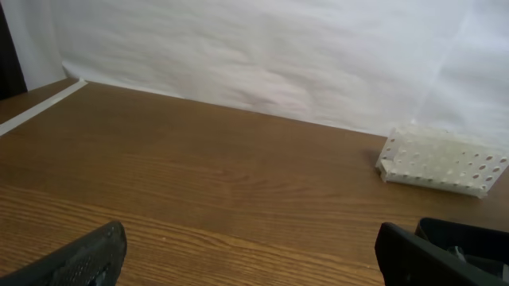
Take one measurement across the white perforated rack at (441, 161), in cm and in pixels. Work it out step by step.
Real size ≈ 10.0 cm
Edge pixels: (438, 188), (447, 132)
Apparent size = sqrt((447 - 438)^2 + (188 - 132)^2) = 57 px
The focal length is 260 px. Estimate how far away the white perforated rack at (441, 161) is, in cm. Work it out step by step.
Depth = focal length * real size / apparent size = 260 * 10.0 / 57 = 45.6 cm
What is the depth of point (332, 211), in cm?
36.6
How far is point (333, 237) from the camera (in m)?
0.327
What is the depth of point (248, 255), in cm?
28.8
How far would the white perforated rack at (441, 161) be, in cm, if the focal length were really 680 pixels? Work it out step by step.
Depth = focal length * real size / apparent size = 680 * 10.0 / 57 = 119.3 cm
